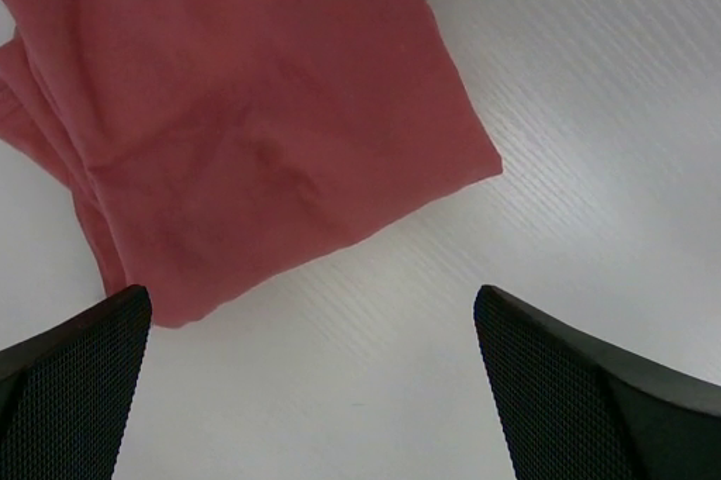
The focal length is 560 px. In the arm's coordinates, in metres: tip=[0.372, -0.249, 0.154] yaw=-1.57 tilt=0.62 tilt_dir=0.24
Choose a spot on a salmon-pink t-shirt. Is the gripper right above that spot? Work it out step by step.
Salmon-pink t-shirt: pixel (224, 103)
Spot straight below the gripper: (352, 209)
Offset right in the image: about -0.057 m
Offset up in the image: about 0.046 m
Image right, in the arm's axes = (cos(yaw), sin(yaw)) = (cos(-1.57), sin(-1.57)) = (0.001, -1.000)
Image up, in the arm's axes = (-sin(yaw), cos(yaw)) = (1.000, 0.001)
Move = offset right * image right + offset up * image up = -0.057 * (0.001, -1.000) + 0.046 * (1.000, 0.001) = (0.046, 0.057) m
Target = tip + move = (0.372, -0.249) + (0.046, 0.057) = (0.418, -0.192) m
Distance to move = sqrt(0.046^2 + 0.057^2) = 0.073 m
Lined up (within 0.02 m)? 0.073 >= 0.02, so no
